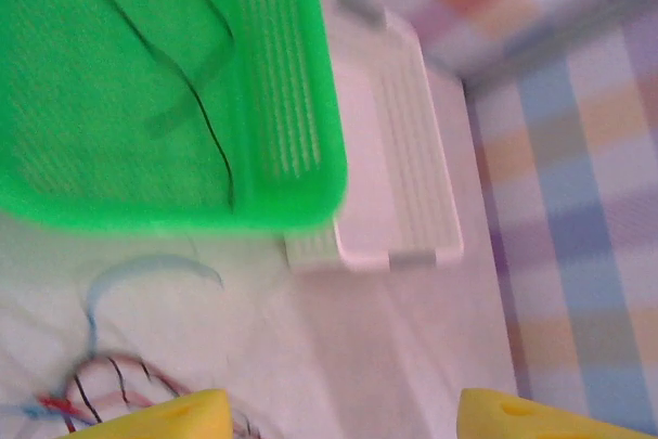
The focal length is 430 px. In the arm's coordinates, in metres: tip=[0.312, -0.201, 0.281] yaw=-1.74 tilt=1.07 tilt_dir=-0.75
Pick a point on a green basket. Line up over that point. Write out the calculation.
Green basket: pixel (293, 195)
Spot straight below the gripper: (52, 413)
Error right in the picture ≈ 0.131 m
Error up in the picture ≈ 0.177 m
Picture right, in the arm's axes = (cos(yaw), sin(yaw)) = (cos(-1.74), sin(-1.74)) = (-0.168, -0.986)
Picture up, in the arm's axes = (-sin(yaw), cos(yaw)) = (0.986, -0.168)
Move = error right · picture right + error up · picture up = 0.131 · (-0.168, -0.986) + 0.177 · (0.986, -0.168) = (0.153, -0.159) m
Goal = tip + move = (0.312, -0.201) + (0.153, -0.159) = (0.465, -0.360) m
Distance to move = √(0.153² + (-0.159)²) = 0.221 m
Lined up to begin with (within 0.02 m)? 0.221 ≥ 0.02, so no
